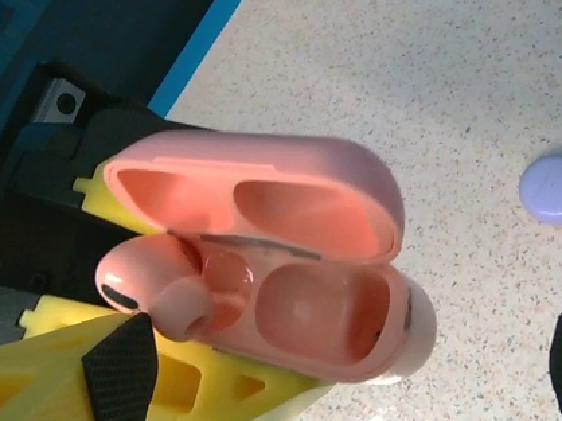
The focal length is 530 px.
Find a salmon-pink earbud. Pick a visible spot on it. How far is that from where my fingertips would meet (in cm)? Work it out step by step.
Where the fingertips would meet: pixel (351, 339), depth ≈ 9.3 cm
Salmon-pink earbud: pixel (148, 273), depth ≈ 9.4 cm
Forward = object depth - fingertip depth = 9.4 - 9.3 = 0.1 cm
Right of the fingertips ≈ -3.6 cm
Down from the fingertips ≈ -1.1 cm
Straight-line distance = √(forward² + right² + down²) = √(0.1² + (-3.6)² + (-1.1)²) = 3.8 cm
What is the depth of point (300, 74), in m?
0.575
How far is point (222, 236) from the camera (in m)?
0.101
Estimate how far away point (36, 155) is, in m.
0.126
